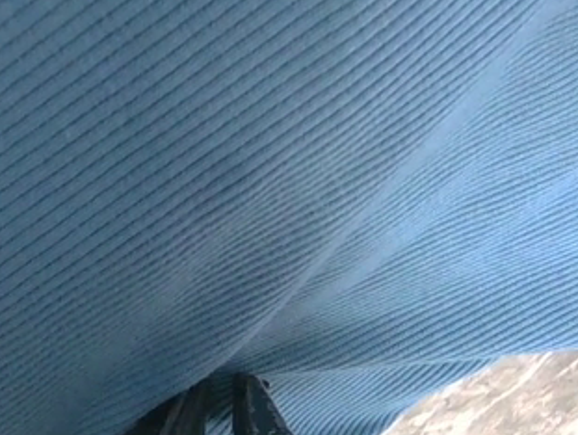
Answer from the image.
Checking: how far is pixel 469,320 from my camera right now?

Around 6.4 inches

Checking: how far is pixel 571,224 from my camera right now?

Around 6.5 inches

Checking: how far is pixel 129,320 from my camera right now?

Around 4.4 inches

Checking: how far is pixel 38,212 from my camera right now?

Around 3.7 inches

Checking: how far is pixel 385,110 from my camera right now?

Around 4.4 inches

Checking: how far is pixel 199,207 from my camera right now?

Around 4.1 inches

